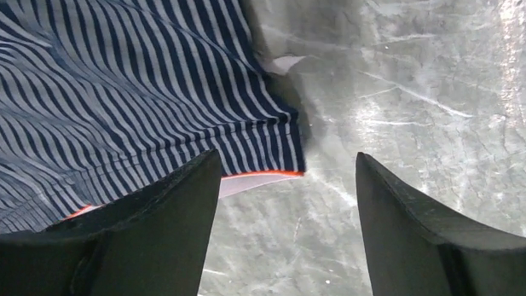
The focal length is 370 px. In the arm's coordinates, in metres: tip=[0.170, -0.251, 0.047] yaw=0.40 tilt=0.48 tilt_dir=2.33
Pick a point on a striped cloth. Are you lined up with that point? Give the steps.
Striped cloth: pixel (103, 76)
Spot straight below the gripper: (305, 117)
Error right in the image ≈ -0.108 m
Error up in the image ≈ 0.015 m
Image right, in the arm's axes = (cos(yaw), sin(yaw)) = (cos(0.40), sin(0.40)) = (0.921, 0.389)
Image up, in the arm's axes = (-sin(yaw), cos(yaw)) = (-0.389, 0.921)
Move = error right * image right + error up * image up = -0.108 * (0.921, 0.389) + 0.015 * (-0.389, 0.921) = (-0.105, -0.028) m
Target = tip + move = (0.170, -0.251) + (-0.105, -0.028) = (0.065, -0.279) m
Length of the move = sqrt((-0.105)^2 + (-0.028)^2) = 0.109 m
Lined up (within 0.02 m)? 0.109 >= 0.02, so no
